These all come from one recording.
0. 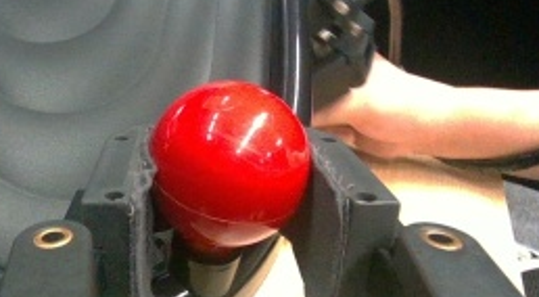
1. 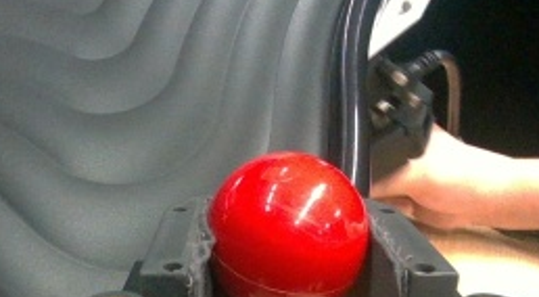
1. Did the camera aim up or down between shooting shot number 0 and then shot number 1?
up
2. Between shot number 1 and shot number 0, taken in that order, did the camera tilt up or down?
down
